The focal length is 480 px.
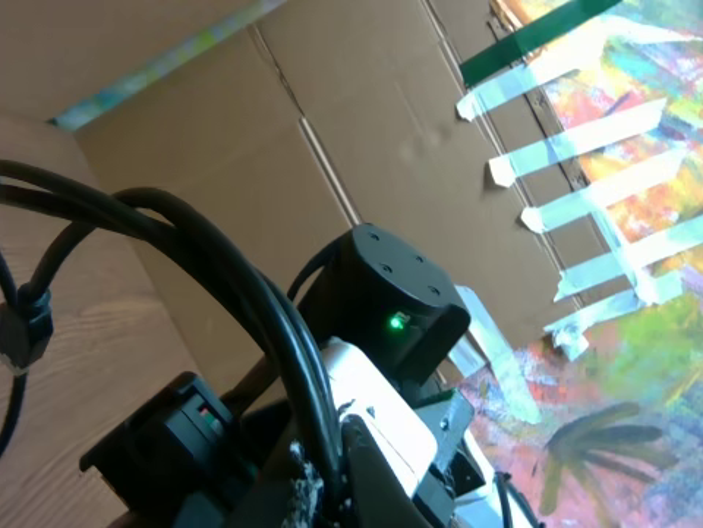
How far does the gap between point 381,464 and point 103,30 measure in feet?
2.89

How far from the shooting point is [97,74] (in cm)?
83.9

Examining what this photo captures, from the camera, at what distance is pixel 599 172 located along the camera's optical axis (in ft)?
2.96

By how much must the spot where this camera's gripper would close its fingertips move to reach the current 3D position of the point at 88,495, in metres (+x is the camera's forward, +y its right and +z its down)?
(0.491, -0.329, 0.258)

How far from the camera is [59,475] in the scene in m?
0.56

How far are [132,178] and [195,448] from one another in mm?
950

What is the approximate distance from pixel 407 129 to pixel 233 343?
558mm

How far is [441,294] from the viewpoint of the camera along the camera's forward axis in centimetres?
22.4

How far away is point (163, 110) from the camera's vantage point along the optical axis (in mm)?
955

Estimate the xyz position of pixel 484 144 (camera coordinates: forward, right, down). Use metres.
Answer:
(0.915, 0.252, -0.227)

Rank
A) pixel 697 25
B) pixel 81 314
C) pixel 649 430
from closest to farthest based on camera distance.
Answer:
1. pixel 81 314
2. pixel 697 25
3. pixel 649 430

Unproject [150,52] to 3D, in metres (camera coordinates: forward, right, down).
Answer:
(0.866, -0.374, -0.393)

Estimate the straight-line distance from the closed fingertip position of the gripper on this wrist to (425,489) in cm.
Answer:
5.1

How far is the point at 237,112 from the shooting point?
942 mm

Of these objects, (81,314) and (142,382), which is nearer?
(81,314)

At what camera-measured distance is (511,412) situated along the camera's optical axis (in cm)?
96.7

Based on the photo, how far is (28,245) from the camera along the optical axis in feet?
2.29

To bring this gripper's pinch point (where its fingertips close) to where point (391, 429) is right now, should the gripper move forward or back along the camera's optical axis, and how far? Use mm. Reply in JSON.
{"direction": "forward", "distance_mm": 30}

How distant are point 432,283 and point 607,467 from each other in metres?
0.96

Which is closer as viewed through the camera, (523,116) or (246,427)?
(246,427)

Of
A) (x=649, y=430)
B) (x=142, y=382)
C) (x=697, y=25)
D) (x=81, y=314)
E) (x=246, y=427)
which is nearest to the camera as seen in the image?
(x=246, y=427)

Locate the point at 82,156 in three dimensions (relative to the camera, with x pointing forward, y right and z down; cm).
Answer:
(96.8, -56.0, -22.4)

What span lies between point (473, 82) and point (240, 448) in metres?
0.89

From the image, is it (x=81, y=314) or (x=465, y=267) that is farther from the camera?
(x=465, y=267)

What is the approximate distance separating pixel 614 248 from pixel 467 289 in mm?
284

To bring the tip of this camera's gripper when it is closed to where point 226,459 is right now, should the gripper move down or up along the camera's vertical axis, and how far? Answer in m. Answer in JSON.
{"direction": "down", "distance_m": 0.031}

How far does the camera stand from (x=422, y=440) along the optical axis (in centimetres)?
12.9
